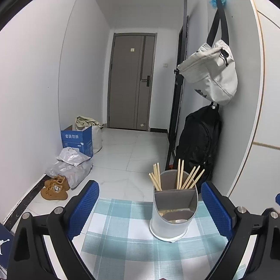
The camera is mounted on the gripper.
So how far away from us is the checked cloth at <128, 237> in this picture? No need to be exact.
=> 30cm
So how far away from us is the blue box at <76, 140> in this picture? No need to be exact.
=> 127cm
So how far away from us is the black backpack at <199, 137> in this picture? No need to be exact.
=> 50cm
